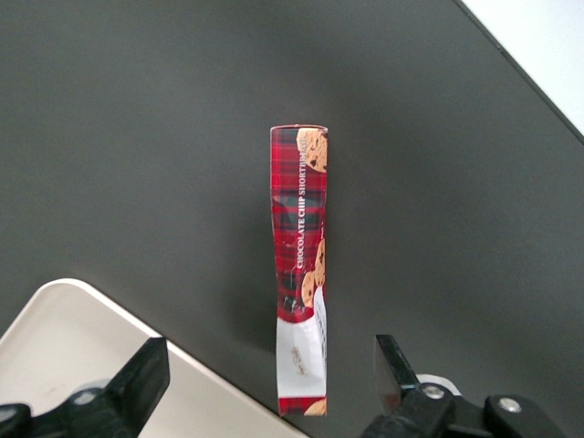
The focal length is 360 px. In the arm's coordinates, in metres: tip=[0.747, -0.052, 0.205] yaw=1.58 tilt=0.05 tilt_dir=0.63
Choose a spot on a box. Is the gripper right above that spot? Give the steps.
Box: at (299, 265)
Going straight down, the gripper lands at: (273, 263)
Error right in the image ≈ 0.020 m
Error up in the image ≈ 0.000 m
Image right, in the arm's axes = (cos(yaw), sin(yaw)) = (cos(1.58), sin(1.58)) = (-0.009, 1.000)
Image up, in the arm's axes = (-sin(yaw), cos(yaw)) = (-1.000, -0.009)
Move = error right × image right + error up × image up = 0.020 × (-0.009, 1.000) + 0.000 × (-1.000, -0.009) = (0.000, 0.020) m
New position = tip + move = (0.747, -0.052) + (0.000, 0.020) = (0.747, -0.032) m
Distance to move = √(0.000² + 0.020²) = 0.02000 m
Lined up (within 0.02 m)? 0.02000 ≥ 0.02, so no
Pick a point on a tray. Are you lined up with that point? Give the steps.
Tray: at (73, 347)
Going straight down, the gripper lands at: (273, 263)
Error right in the image ≈ -0.213 m
Error up in the image ≈ -0.113 m
Image right, in the arm's axes = (cos(yaw), sin(yaw)) = (cos(1.58), sin(1.58)) = (-0.009, 1.000)
Image up, in the arm's axes = (-sin(yaw), cos(yaw)) = (-1.000, -0.009)
Move = error right × image right + error up × image up = -0.213 × (-0.009, 1.000) + (-0.113) × (-1.000, -0.009) = (0.115, -0.212) m
New position = tip + move = (0.747, -0.052) + (0.115, -0.212) = (0.862, -0.264) m
Distance to move = √(0.115² + (-0.212)²) = 0.241 m
Lined up (within 0.02 m)? 0.241 ≥ 0.02, so no
